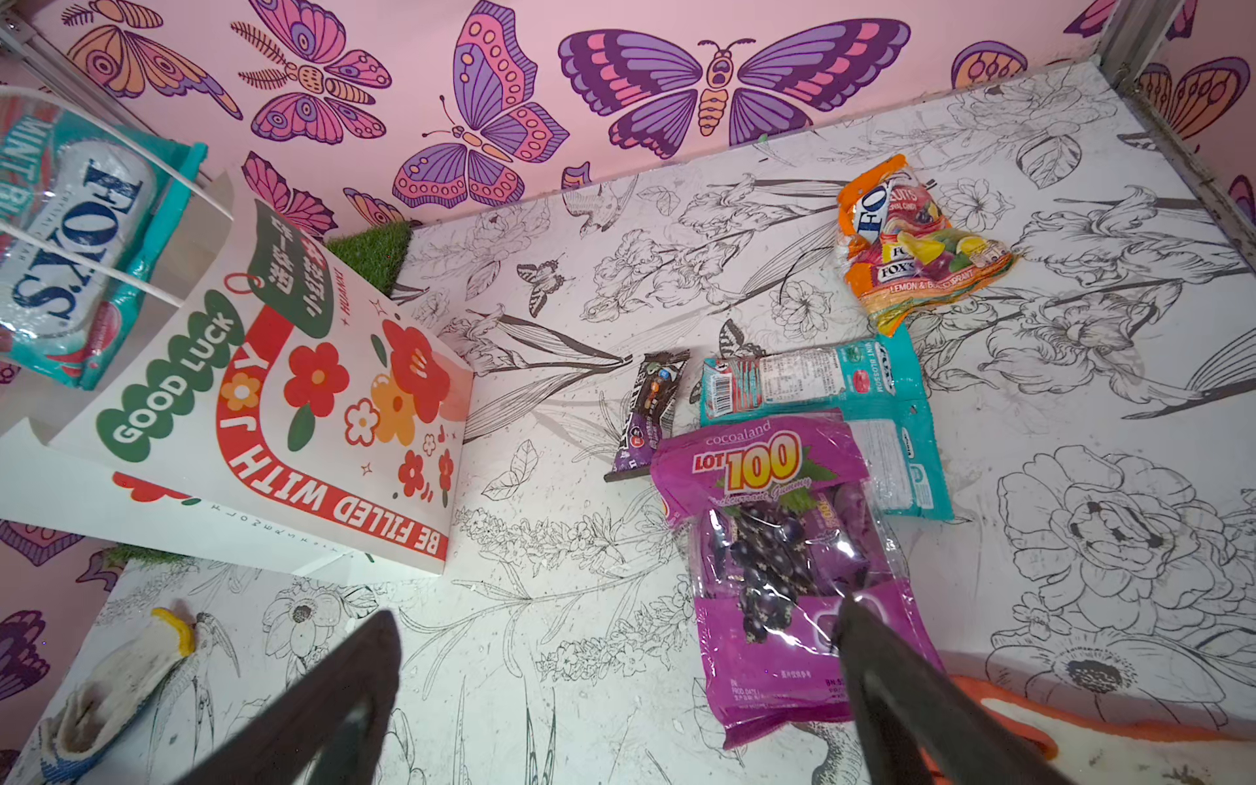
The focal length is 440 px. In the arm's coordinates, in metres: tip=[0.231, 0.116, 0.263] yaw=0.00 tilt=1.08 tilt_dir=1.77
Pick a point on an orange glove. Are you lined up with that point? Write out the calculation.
Orange glove: at (1088, 734)
Spot straight below the gripper: (742, 674)
Error right in the image ≈ 0.162 m
Error up in the image ≈ -0.023 m
Image right, in the arm's axes = (cos(yaw), sin(yaw)) = (cos(0.00), sin(0.00)) = (1.000, 0.000)
Image up, in the arm's axes = (-sin(yaw), cos(yaw)) = (0.000, 1.000)
Move = error right × image right + error up × image up = 0.162 × (1.000, 0.000) + (-0.023) × (0.000, 1.000) = (0.162, -0.023) m
Target = tip + move = (0.231, 0.116) + (0.162, -0.023) = (0.393, 0.093) m
Distance to move = √(0.162² + (-0.023)²) = 0.164 m
Lined up (within 0.02 m)? 0.164 ≥ 0.02, so no
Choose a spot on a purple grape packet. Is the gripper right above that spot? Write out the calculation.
Purple grape packet: at (768, 544)
Spot straight below the gripper: (742, 674)
Error right in the image ≈ 0.028 m
Error up in the image ≈ 0.059 m
Image right, in the arm's axes = (cos(yaw), sin(yaw)) = (cos(0.00), sin(0.00)) = (1.000, 0.000)
Image up, in the arm's axes = (-sin(yaw), cos(yaw)) = (0.000, 1.000)
Move = error right × image right + error up × image up = 0.028 × (1.000, 0.000) + 0.059 × (0.000, 1.000) = (0.028, 0.059) m
Target = tip + move = (0.231, 0.116) + (0.028, 0.059) = (0.259, 0.175) m
Distance to move = √(0.028² + 0.059²) = 0.065 m
Lined up (within 0.02 m)? 0.065 ≥ 0.02, so no
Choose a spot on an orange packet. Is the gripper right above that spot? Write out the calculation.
Orange packet: at (910, 252)
Spot straight below the gripper: (742, 674)
Error right in the image ≈ 0.168 m
Error up in the image ≈ 0.263 m
Image right, in the arm's axes = (cos(yaw), sin(yaw)) = (cos(0.00), sin(0.00)) = (1.000, 0.000)
Image up, in the arm's axes = (-sin(yaw), cos(yaw)) = (0.000, 1.000)
Move = error right × image right + error up × image up = 0.168 × (1.000, 0.000) + 0.263 × (0.000, 1.000) = (0.168, 0.263) m
Target = tip + move = (0.231, 0.116) + (0.168, 0.263) = (0.399, 0.379) m
Distance to move = √(0.168² + 0.263²) = 0.312 m
Lined up (within 0.02 m)? 0.312 ≥ 0.02, so no
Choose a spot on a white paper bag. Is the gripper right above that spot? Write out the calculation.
White paper bag: at (271, 409)
Spot straight below the gripper: (742, 674)
Error right in the image ≈ -0.239 m
Error up in the image ≈ 0.122 m
Image right, in the arm's axes = (cos(yaw), sin(yaw)) = (cos(0.00), sin(0.00)) = (1.000, 0.000)
Image up, in the arm's axes = (-sin(yaw), cos(yaw)) = (0.000, 1.000)
Move = error right × image right + error up × image up = -0.239 × (1.000, 0.000) + 0.122 × (0.000, 1.000) = (-0.239, 0.122) m
Target = tip + move = (0.231, 0.116) + (-0.239, 0.122) = (-0.008, 0.238) m
Distance to move = √((-0.239)² + 0.122²) = 0.268 m
Lined up (within 0.02 m)? 0.268 ≥ 0.02, so no
